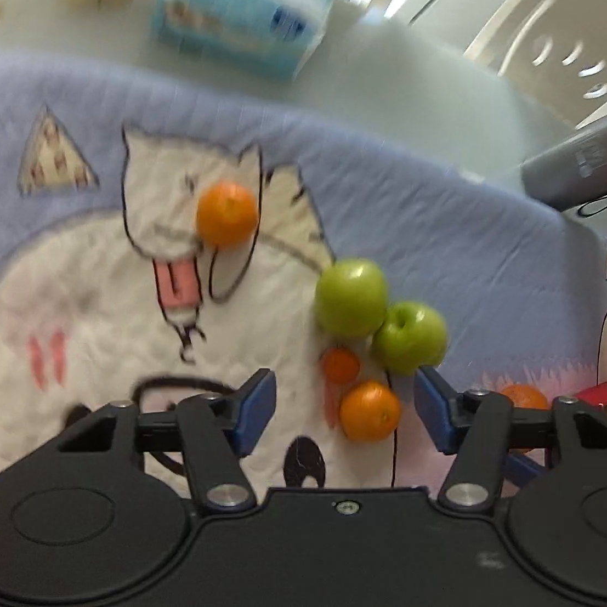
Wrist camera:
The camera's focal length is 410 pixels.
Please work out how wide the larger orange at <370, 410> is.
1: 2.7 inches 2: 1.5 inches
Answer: 2
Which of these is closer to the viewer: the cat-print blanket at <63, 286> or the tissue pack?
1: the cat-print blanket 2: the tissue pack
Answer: 1
